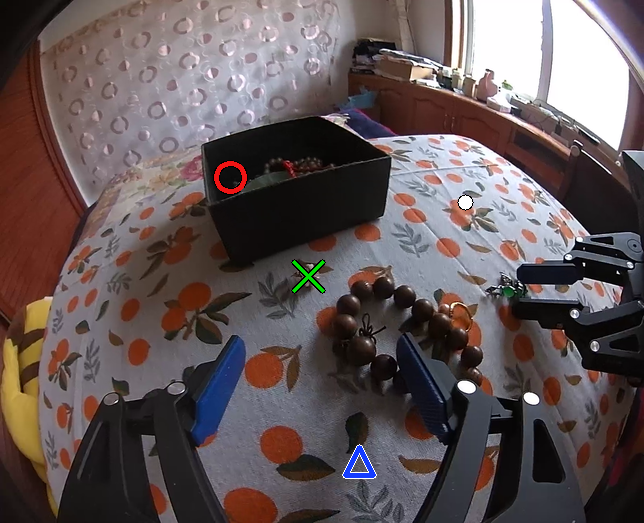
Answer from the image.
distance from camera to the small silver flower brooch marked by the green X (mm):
157
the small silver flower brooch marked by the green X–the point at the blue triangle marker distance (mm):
113
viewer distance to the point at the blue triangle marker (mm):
94
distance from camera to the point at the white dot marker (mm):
218
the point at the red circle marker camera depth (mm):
229
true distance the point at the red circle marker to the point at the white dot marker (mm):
245
